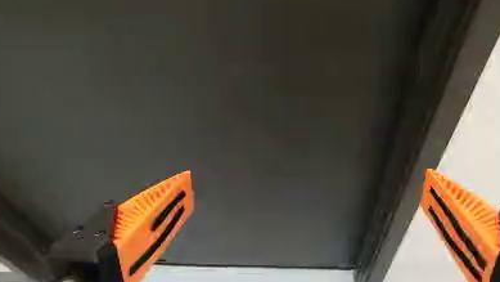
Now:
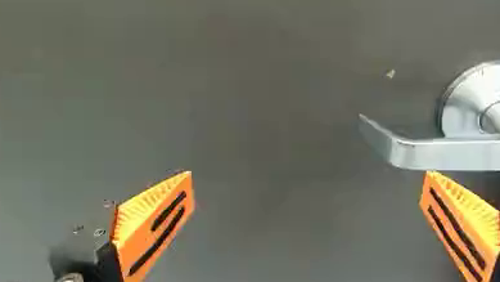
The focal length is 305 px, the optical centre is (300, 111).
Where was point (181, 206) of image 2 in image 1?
on the gripper
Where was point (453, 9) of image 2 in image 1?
out of view
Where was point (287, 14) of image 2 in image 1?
out of view
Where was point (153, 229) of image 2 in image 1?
on the gripper
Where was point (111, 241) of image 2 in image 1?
on the gripper
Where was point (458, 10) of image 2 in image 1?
out of view
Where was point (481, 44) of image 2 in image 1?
out of view
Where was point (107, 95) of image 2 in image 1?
out of view
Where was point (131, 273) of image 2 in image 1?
on the gripper
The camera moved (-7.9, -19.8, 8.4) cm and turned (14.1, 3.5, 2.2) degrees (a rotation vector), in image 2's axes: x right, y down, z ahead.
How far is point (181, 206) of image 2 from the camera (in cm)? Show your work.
In image 1: it moves with the camera, so can't triangulate
Estimated depth ≈ 17.5 cm
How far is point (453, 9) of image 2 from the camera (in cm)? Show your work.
In image 1: out of view, so can't triangulate
Estimated depth ≈ 23.7 cm
